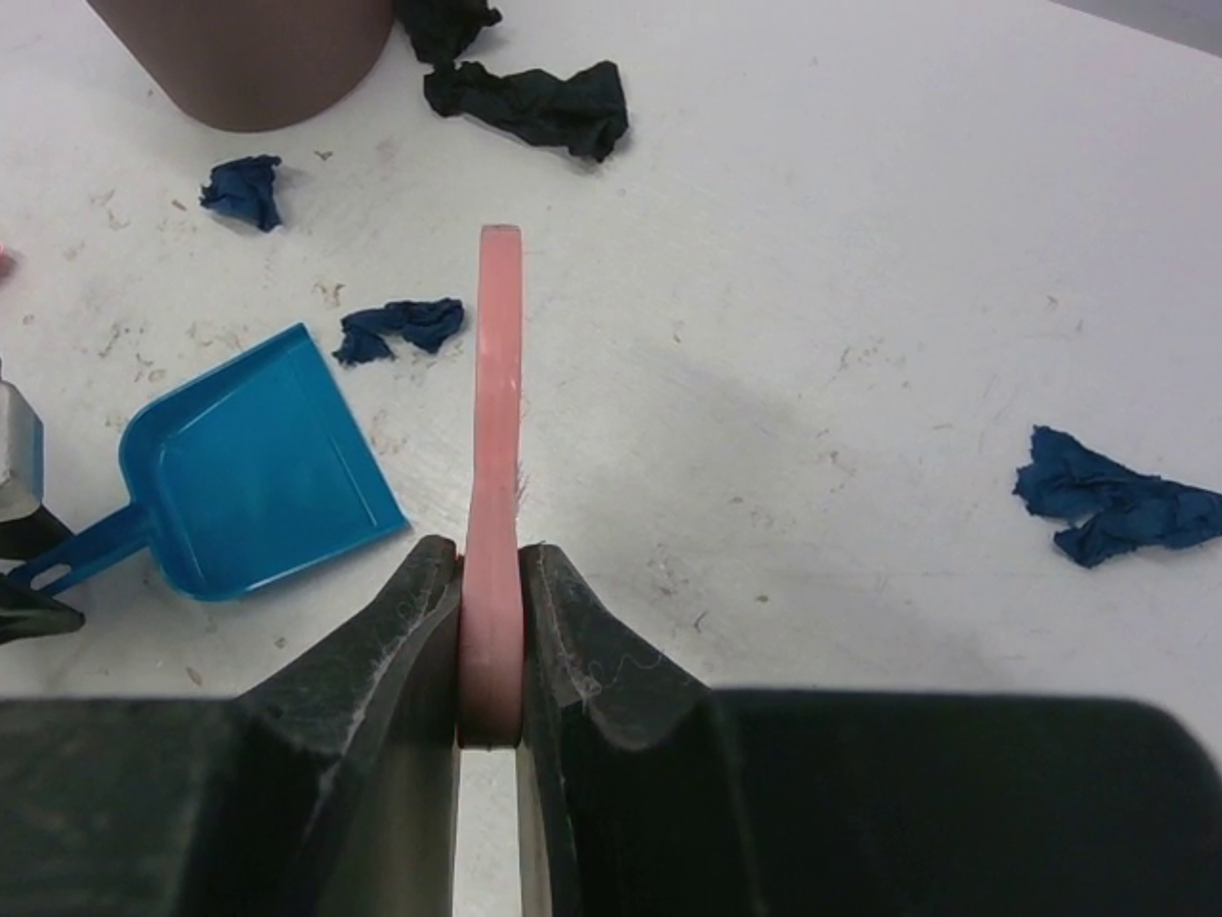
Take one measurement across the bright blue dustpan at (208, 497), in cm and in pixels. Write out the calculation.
Physical span ≈ 15.6 cm
Edge pixels: (67, 571), (354, 423)
Apparent span = sqrt((354 - 67)^2 + (571 - 423)^2) = 323 px
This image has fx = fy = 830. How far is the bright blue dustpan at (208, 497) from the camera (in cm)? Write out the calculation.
Distance from the camera = focal length * physical span / apparent span = 830 * 15.6 / 323 = 40.1 cm
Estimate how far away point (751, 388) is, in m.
0.394
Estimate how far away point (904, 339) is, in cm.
39.0
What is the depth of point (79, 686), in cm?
40.0
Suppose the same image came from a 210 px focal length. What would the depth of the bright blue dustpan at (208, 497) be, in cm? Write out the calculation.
Distance from the camera = focal length * physical span / apparent span = 210 * 15.6 / 323 = 10.1 cm
